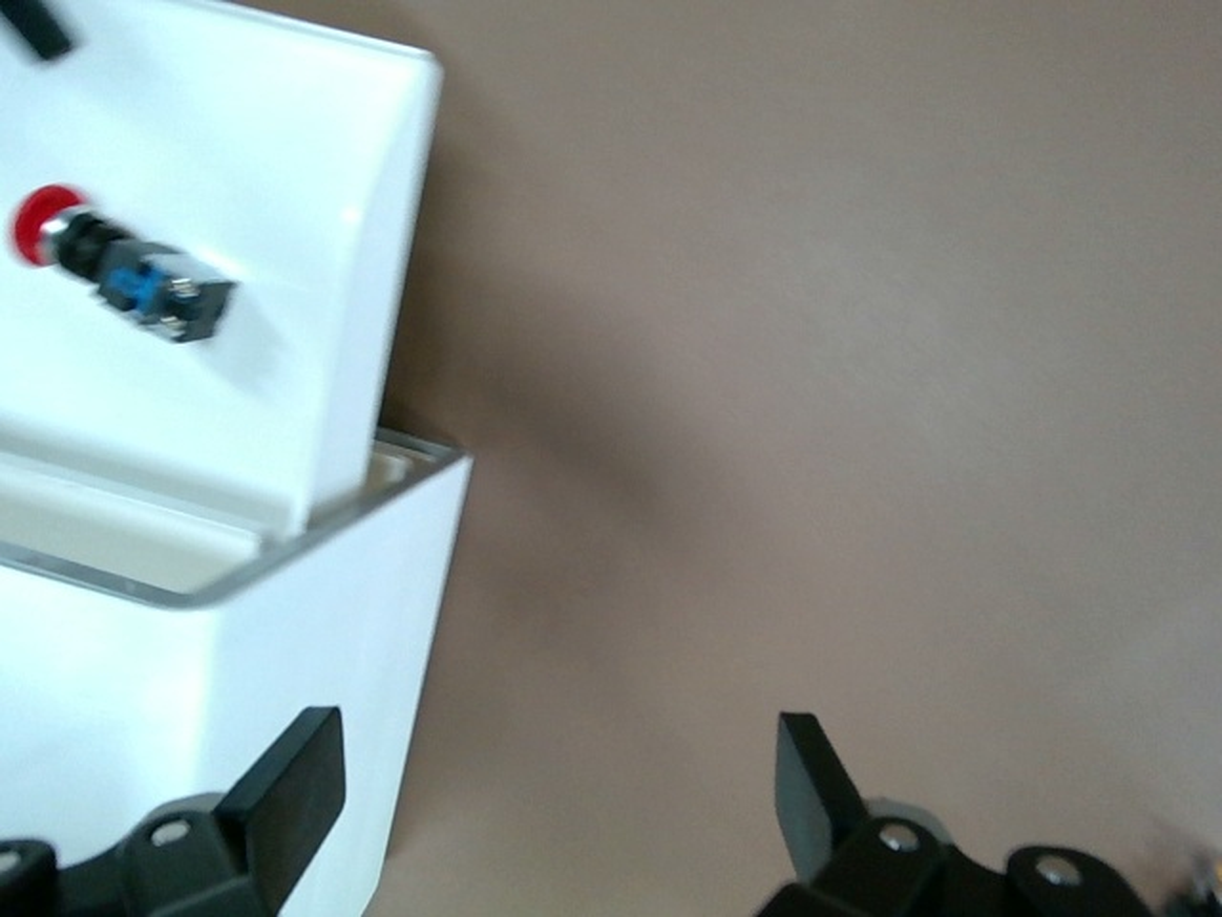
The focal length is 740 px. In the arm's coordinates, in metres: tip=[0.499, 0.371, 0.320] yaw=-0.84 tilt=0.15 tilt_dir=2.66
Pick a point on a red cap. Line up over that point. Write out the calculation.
Red cap: pixel (52, 199)
Where the gripper would land: (665, 469)
Gap right in the image ~ -0.252 m
Gap up in the image ~ 0.148 m
Image right, in the arm's axes = (cos(yaw), sin(yaw)) = (cos(-0.84), sin(-0.84)) = (0.667, -0.745)
Image up, in the arm's axes = (-sin(yaw), cos(yaw)) = (0.745, 0.667)
Move = gap right * image right + gap up * image up = -0.252 * (0.667, -0.745) + 0.148 * (0.745, 0.667) = (-0.058, 0.286) m
Target = tip + move = (0.499, 0.371) + (-0.058, 0.286) = (0.441, 0.657) m
Length of the move = sqrt((-0.058)**2 + 0.286**2) = 0.292 m
Lined up already (within 0.02 m)? 0.292 >= 0.02, so no
